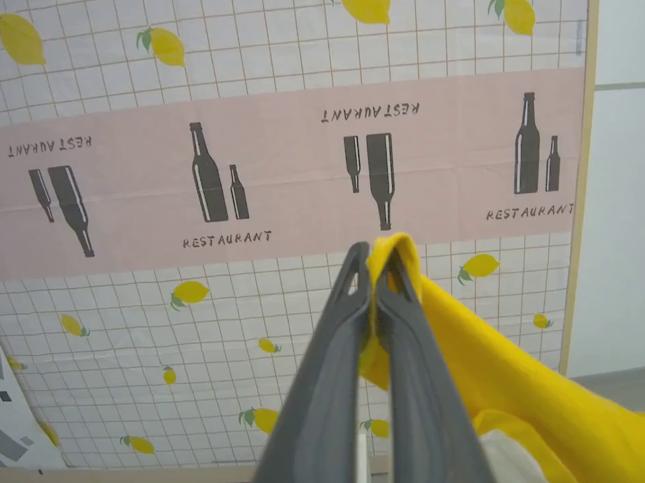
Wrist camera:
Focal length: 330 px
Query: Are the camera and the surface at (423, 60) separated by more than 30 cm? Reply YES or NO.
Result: YES.
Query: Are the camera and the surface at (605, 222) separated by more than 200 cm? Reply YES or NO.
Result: NO.
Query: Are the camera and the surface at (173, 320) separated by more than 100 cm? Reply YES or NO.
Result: NO.
